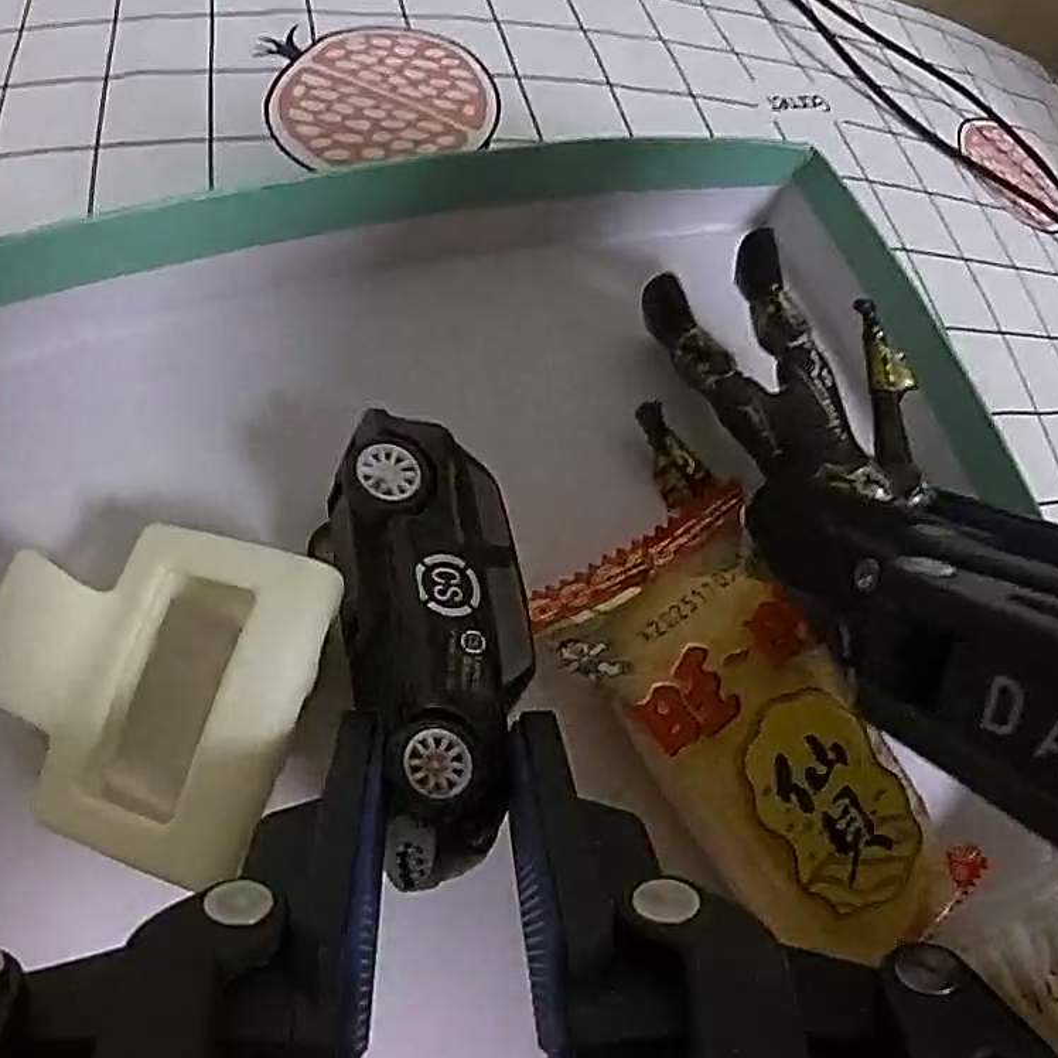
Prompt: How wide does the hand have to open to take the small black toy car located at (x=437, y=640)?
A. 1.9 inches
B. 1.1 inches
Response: B.

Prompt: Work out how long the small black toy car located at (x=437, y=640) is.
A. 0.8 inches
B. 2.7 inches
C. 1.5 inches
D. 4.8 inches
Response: B.

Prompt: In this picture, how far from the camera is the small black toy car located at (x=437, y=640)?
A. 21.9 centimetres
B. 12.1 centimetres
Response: B.

